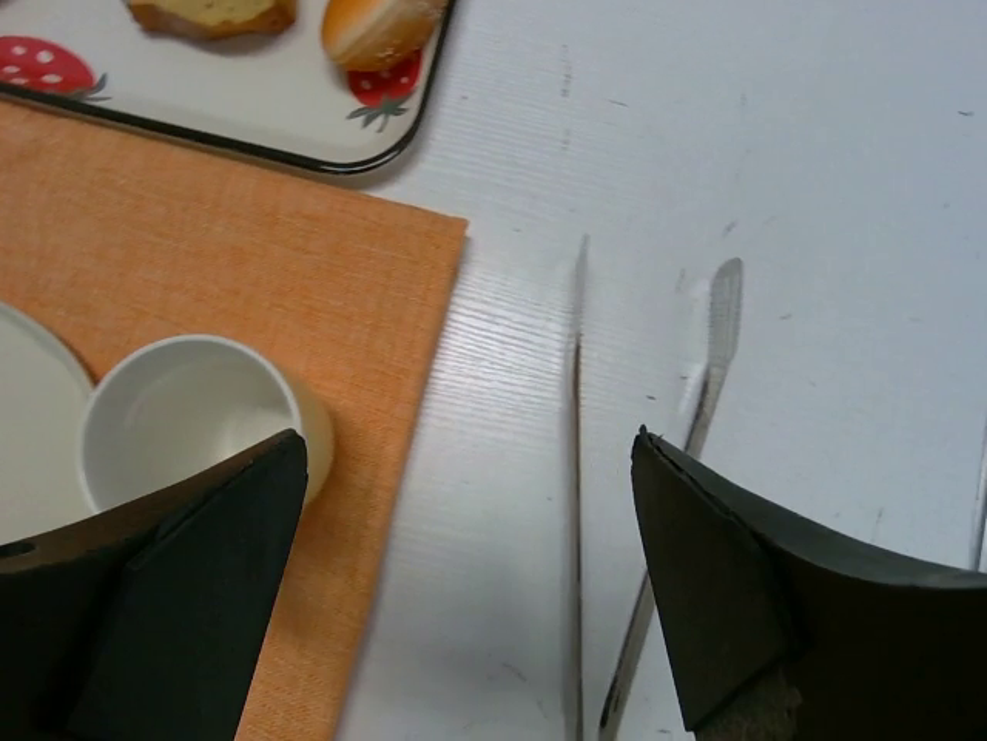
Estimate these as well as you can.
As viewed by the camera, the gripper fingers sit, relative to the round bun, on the right.
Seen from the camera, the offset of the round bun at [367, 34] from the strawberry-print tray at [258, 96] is 7 cm right, 2 cm up and 3 cm back.
